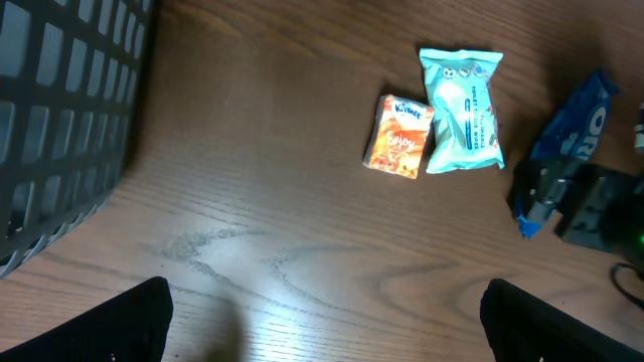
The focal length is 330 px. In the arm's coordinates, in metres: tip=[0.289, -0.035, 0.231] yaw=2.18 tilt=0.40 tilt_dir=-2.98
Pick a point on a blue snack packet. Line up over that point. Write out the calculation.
Blue snack packet: pixel (569, 139)
Where the gripper would land: (280, 191)
Error right in the picture: about 0.307 m
Error up in the picture: about 0.057 m
Picture right, in the arm's axes = (cos(yaw), sin(yaw)) = (cos(2.18), sin(2.18)) = (-0.572, 0.820)
Picture up, in the arm's axes = (-sin(yaw), cos(yaw)) = (-0.820, -0.572)
Move = error right * picture right + error up * picture up = 0.307 * (-0.572, 0.820) + 0.057 * (-0.820, -0.572) = (-0.222, 0.219) m
Target = tip + move = (0.289, -0.035) + (-0.222, 0.219) = (0.067, 0.184) m
Distance to move = sqrt((-0.222)^2 + 0.219^2) = 0.312 m
Lined up before moving (within 0.02 m)? 0.312 >= 0.02, so no
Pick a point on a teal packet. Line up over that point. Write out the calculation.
Teal packet: pixel (459, 70)
Where the gripper would land: (280, 191)
Error right in the picture: about 0.167 m
Error up in the picture: about 0.119 m
Picture right, in the arm's axes = (cos(yaw), sin(yaw)) = (cos(2.18), sin(2.18)) = (-0.572, 0.820)
Picture up, in the arm's axes = (-sin(yaw), cos(yaw)) = (-0.820, -0.572)
Move = error right * picture right + error up * picture up = 0.167 * (-0.572, 0.820) + 0.119 * (-0.820, -0.572) = (-0.193, 0.069) m
Target = tip + move = (0.289, -0.035) + (-0.193, 0.069) = (0.096, 0.034) m
Distance to move = sqrt((-0.193)^2 + 0.069^2) = 0.205 m
Lined up before moving (within 0.02 m)? 0.205 >= 0.02, so no
